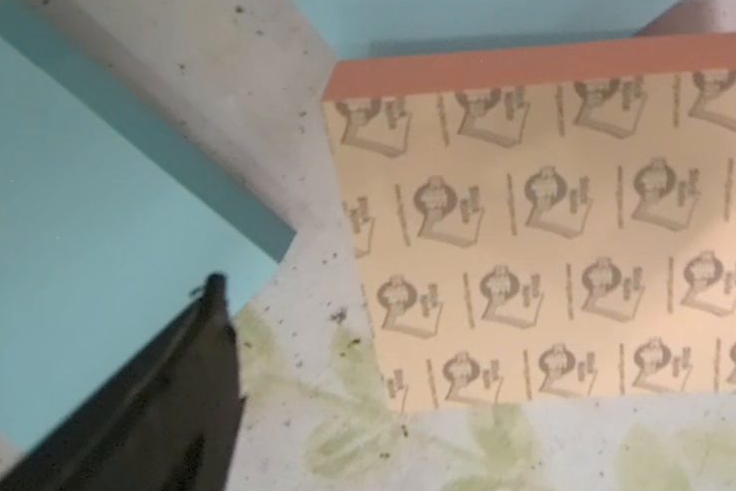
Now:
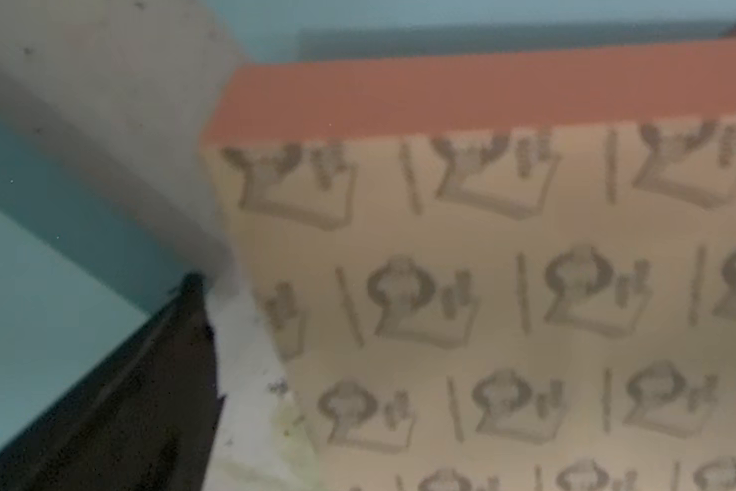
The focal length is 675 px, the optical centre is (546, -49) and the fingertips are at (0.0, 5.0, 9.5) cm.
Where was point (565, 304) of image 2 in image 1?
[538, 212]
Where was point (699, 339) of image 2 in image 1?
[626, 238]
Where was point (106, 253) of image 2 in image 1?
[228, 206]
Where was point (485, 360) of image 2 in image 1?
[488, 257]
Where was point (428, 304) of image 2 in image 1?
[452, 212]
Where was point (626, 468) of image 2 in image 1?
[586, 350]
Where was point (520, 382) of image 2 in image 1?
[511, 276]
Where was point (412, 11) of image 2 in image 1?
[438, 26]
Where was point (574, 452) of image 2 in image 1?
[550, 336]
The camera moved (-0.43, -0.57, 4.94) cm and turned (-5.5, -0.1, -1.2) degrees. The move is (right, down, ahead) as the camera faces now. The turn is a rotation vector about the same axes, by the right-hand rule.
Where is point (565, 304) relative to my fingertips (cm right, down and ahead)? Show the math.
In image 1: (538, 212)
Lens distortion: small
Corrected for the turn = (538, 212) rotated by (5.5, 0.1, 1.2) degrees = (535, 140)
Parallax in y = 140 − 304 = -164 px
Pixels from centre = 140 − (-49) = 189 px
Depth = (focal length × move down − pixels from centre × move ahead) / parallax = (675 × (-0.57) − 189 × 4.94) / (-164) = (-384.75 − 933.66) / (-164) = -1318.41 / (-164) = 8.0 cm
Right of the camera ≈ 0.2 cm
Down from the camera ≈ 4.0 cm
From the fingertips = (right, down, depth) − fingertips = (0.2, 4.0, 8.0) − (0.0, 5.0, 9.5) = (0.2, -1.0, -1.5) cm
Between the fingers? maybe
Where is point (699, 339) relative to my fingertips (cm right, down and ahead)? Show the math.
In image 1: (626, 238)
Lens distortion: small
Corrected for the turn = (626, 238) rotated by (5.5, 0.1, 1.2) degrees = (619, 166)
Parallax in y = 166 − 339 = -173 px
Pixels from centre = 166 − (-49) = 215 px
Depth = (focal length × move down − pixels from centre × move ahead) / parallax = (675 × (-0.57) − 215 × 4.94) / (-173) = (-384.75 − 1062.1) / (-173) = -1446.85 / (-173) = 8.4 cm
Right of the camera ≈ 1.9 cm
Down from the camera ≈ 4.5 cm
From the fingertips = (right, down, depth) − fingertips = (1.9, 4.5, 8.4) − (0.0, 5.0, 9.5) = (1.9, -0.5, -1.1) cm
Between the fingers? maybe
